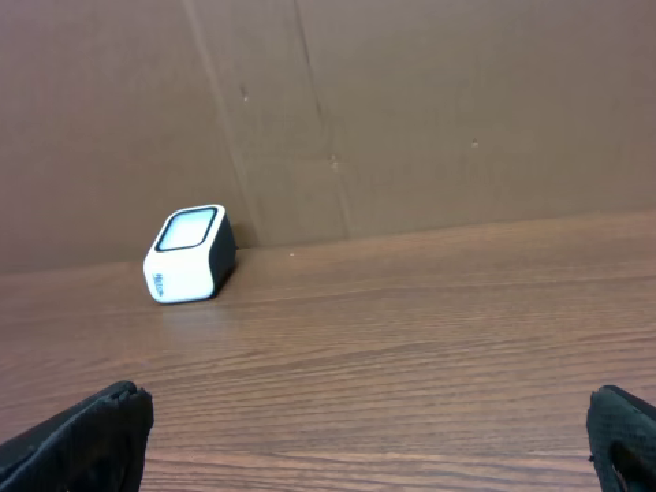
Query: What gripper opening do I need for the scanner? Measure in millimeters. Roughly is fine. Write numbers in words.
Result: One hundred nineteen millimetres.
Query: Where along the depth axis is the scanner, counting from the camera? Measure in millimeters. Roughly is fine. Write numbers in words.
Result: Five hundred fifty-four millimetres.
